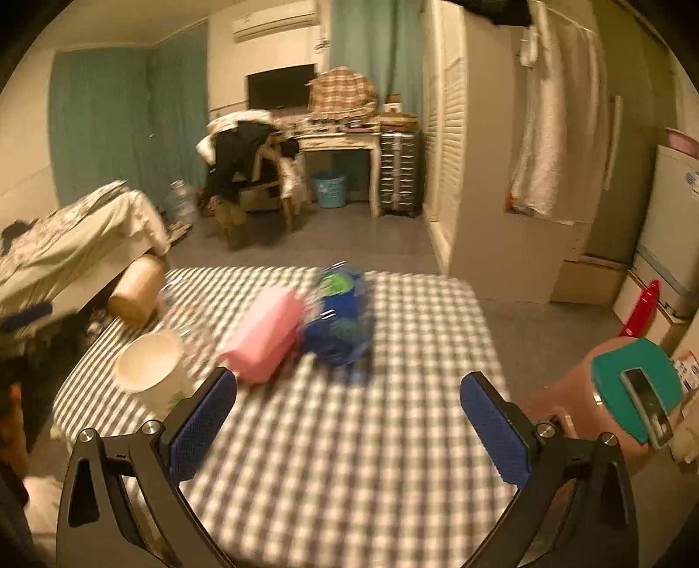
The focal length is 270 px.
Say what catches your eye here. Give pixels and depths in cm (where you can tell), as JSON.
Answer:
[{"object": "pink cup", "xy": [264, 341], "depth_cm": 23.9}, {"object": "blue bottle", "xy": [341, 323], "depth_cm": 24.1}, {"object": "checked table", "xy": [350, 459], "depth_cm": 18.4}, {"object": "white paper cup", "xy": [151, 376]}]

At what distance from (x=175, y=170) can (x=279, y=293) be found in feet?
11.397

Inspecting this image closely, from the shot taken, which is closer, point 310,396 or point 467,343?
point 310,396

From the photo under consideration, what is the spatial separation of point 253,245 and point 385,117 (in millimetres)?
1404

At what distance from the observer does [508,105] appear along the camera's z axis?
68.0 cm

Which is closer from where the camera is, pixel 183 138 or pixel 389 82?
pixel 389 82

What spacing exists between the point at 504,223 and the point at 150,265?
1.149 metres

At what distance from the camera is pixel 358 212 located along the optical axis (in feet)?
7.245

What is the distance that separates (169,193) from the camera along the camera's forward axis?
208.1 centimetres

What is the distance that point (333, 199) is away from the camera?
7.481ft

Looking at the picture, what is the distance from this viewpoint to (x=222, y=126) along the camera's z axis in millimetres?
1183

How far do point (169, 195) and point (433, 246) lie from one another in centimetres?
244.0

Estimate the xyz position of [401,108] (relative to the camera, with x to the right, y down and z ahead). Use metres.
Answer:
(0.453, -1.606, 1.910)

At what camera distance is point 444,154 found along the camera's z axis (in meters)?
1.430

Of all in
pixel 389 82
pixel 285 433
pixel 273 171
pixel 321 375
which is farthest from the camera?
pixel 389 82

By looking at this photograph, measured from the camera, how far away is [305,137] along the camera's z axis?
184.9 centimetres

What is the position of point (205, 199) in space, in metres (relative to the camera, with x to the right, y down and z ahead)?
(-1.059, -0.694, 1.701)

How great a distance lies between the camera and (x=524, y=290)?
1.108 meters
